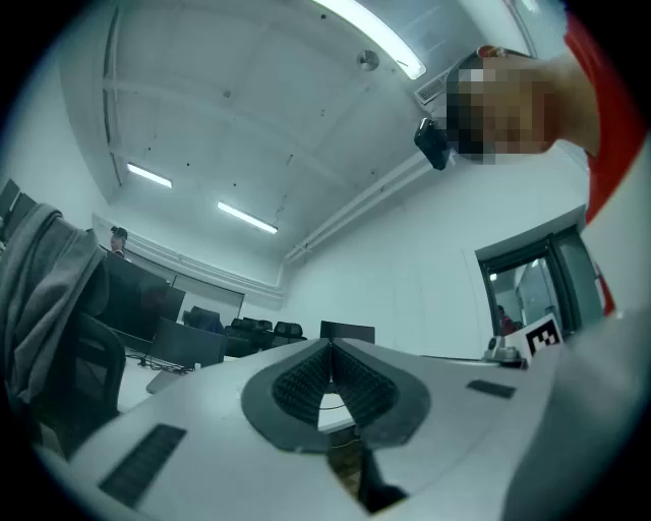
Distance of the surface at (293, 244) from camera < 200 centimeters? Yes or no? no
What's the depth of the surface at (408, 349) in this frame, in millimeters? 1211 millimeters
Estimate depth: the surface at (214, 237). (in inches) 124.8 inches
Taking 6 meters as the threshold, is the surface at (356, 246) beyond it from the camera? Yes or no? no
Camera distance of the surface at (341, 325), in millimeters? 1188 millimeters
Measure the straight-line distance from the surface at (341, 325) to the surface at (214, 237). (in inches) 141.8 inches
